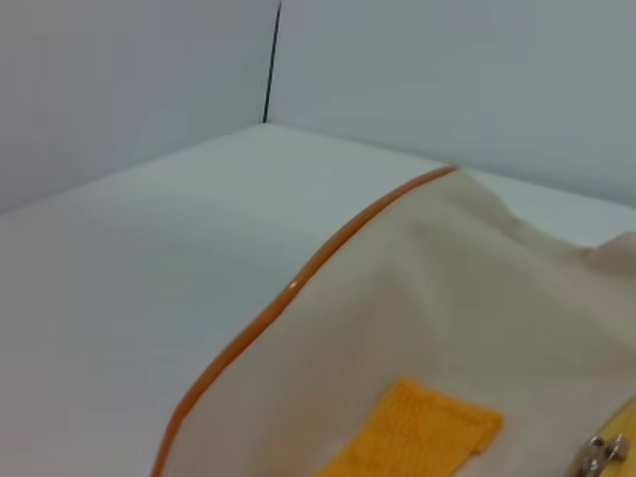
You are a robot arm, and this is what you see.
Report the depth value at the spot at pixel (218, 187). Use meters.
0.652 m.
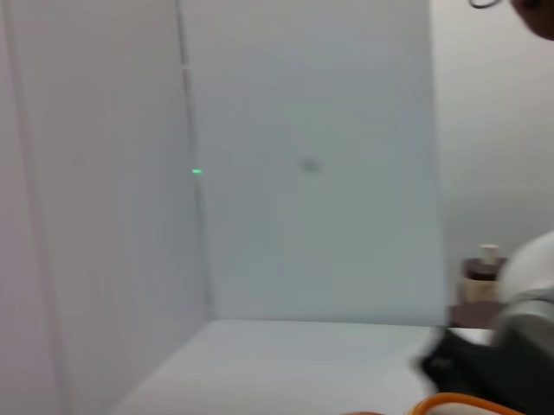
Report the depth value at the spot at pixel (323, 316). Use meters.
0.881 m.
